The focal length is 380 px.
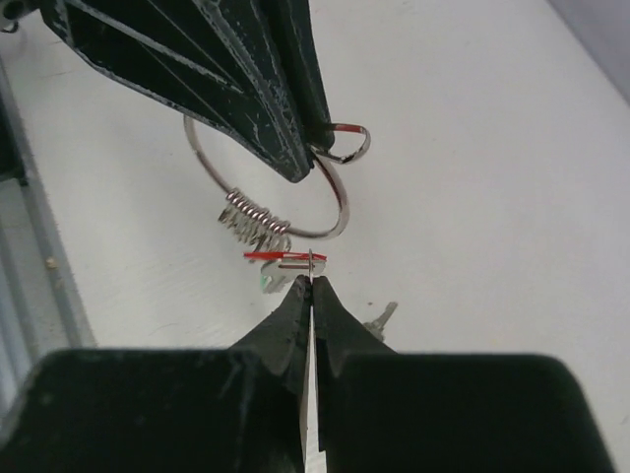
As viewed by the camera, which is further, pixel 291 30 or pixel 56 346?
pixel 56 346

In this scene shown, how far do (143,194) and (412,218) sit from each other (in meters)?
0.272

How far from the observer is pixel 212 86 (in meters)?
0.119

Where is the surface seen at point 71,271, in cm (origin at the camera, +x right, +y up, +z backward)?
(-21.4, -2.8, -33.2)

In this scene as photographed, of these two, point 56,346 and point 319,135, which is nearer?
point 319,135

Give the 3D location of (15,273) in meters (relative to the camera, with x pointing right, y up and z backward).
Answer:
(-0.259, -0.029, -0.325)

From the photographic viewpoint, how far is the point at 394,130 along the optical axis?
0.439 metres

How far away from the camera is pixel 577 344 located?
1.282ft

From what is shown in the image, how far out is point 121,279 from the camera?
0.336 metres

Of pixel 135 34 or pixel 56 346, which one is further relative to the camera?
pixel 56 346

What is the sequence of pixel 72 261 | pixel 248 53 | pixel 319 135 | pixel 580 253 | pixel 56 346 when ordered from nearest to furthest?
pixel 248 53
pixel 319 135
pixel 56 346
pixel 72 261
pixel 580 253

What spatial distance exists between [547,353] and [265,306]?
286 mm

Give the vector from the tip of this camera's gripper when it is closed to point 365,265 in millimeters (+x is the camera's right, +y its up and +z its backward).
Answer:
(50, -8, -230)

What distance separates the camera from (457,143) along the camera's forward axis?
1.470 ft

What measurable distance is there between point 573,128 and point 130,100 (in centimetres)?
53.3

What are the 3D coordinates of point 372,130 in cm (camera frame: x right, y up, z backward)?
(6.3, 12.3, -43.4)

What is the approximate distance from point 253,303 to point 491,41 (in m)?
0.470

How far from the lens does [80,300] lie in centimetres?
32.6

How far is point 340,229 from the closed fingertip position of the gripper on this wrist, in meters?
0.237

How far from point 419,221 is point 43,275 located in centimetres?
35.8

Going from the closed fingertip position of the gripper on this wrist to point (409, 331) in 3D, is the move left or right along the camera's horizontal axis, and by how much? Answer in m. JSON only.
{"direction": "right", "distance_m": 0.091}

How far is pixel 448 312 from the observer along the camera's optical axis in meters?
0.378

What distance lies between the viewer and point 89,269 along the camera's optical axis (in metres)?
0.334

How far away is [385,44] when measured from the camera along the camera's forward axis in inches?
18.88

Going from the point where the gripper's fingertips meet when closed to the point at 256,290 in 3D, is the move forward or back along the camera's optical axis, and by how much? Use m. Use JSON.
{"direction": "forward", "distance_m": 0.204}

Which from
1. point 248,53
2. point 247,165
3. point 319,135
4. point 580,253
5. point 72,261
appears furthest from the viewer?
point 580,253

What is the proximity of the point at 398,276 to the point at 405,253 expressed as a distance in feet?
0.084
